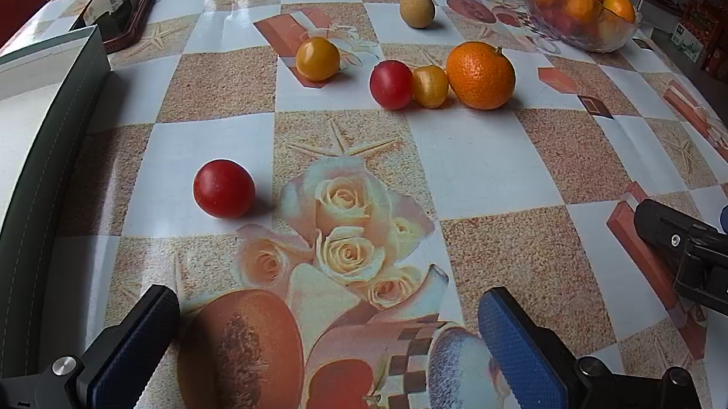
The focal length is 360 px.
[request] Do you know how wide the red fruit at pixel 225,191 is? Answer in a sentence.
[reply] That'd be about 0.9 inches.
[request] Report the depth value at the red fruit at pixel 225,191. Answer in a sentence.
[reply] Its depth is about 4.8 inches.
